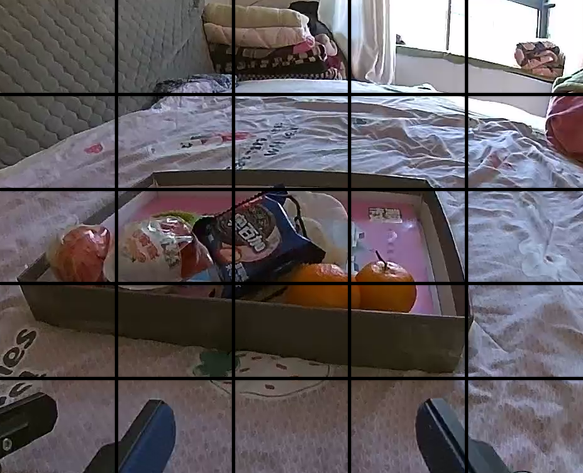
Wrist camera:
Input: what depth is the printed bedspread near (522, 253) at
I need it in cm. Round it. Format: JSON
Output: {"answer_cm": 30}
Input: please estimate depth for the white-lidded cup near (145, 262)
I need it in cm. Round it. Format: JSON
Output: {"answer_cm": 23}
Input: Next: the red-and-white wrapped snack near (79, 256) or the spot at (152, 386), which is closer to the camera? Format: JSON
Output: {"answer": "spot at (152, 386)"}
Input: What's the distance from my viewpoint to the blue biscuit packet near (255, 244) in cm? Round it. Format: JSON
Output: {"answer_cm": 23}
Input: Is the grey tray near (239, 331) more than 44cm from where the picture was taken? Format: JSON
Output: {"answer": false}
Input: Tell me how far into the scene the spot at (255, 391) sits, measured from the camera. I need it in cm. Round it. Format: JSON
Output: {"answer_cm": 18}
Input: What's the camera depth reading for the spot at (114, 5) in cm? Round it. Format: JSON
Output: {"answer_cm": 106}
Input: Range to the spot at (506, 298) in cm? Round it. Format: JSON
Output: {"answer_cm": 25}
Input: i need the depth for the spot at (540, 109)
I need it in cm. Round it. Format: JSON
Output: {"answer_cm": 241}
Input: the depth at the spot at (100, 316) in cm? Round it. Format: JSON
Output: {"answer_cm": 22}
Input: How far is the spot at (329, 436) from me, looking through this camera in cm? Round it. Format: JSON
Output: {"answer_cm": 15}
